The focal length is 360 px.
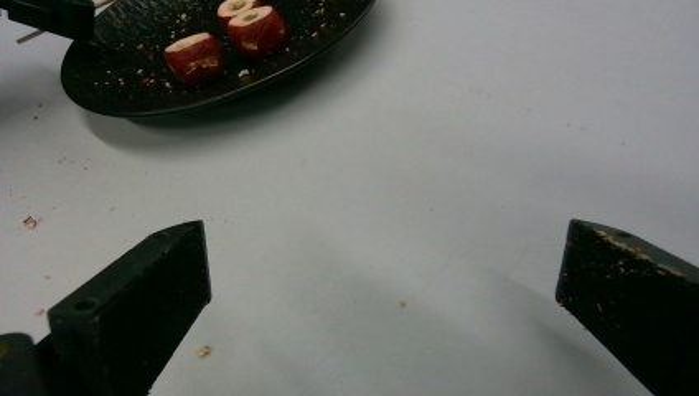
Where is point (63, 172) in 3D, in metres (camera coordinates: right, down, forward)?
(-0.156, -0.014, 0.195)

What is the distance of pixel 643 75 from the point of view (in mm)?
157

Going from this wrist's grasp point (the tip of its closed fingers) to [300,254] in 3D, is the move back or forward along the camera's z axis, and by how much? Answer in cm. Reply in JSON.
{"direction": "forward", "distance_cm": 2.4}

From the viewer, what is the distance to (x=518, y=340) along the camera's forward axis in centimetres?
10.5

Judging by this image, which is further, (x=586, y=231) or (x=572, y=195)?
(x=572, y=195)

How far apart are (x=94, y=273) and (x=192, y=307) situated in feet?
0.322

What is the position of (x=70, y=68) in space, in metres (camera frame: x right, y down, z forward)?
(-0.171, -0.079, 0.218)

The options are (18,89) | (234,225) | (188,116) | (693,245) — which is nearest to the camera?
(693,245)

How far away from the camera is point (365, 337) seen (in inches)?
4.47

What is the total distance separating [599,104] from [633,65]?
0.032 meters

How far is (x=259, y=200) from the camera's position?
156 mm

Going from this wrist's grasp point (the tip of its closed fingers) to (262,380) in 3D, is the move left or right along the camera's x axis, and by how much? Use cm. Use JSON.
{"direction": "left", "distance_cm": 3.6}

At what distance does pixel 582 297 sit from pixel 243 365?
9.9 centimetres

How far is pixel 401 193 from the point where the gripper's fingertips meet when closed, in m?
0.035

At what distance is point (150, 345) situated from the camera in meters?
0.065

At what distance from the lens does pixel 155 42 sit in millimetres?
243

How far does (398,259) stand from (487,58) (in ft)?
0.403

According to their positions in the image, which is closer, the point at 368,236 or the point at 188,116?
the point at 368,236

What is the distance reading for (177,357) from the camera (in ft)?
0.395

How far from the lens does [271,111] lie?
19.2cm

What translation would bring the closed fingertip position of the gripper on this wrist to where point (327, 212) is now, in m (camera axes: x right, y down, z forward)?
(-0.018, -0.001, 0.033)

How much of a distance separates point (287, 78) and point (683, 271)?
0.192 meters

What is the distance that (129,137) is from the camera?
203 mm

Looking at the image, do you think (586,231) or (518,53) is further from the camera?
(518,53)

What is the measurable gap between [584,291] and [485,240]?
4.7 centimetres

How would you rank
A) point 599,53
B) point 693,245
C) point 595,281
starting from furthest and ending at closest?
point 599,53
point 693,245
point 595,281

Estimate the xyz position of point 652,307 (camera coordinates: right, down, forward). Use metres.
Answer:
(0.055, 0.020, 0.065)
